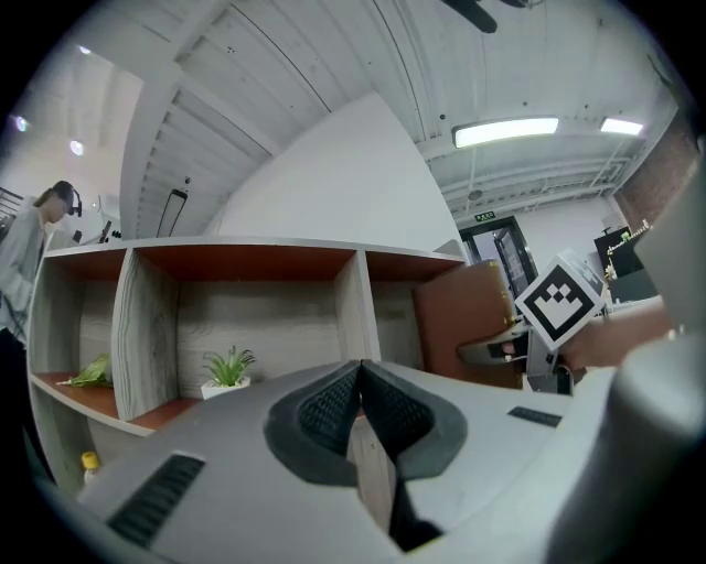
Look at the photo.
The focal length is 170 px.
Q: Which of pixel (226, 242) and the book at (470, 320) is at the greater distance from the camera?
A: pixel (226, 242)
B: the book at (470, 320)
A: B
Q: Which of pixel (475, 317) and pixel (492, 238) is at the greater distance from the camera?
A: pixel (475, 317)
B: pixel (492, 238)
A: B
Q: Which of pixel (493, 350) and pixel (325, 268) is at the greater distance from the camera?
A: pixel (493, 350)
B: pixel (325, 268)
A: B
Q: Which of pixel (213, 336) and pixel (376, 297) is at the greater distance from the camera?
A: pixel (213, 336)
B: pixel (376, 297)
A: B
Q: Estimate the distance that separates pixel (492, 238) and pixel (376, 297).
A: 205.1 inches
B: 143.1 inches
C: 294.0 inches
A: B
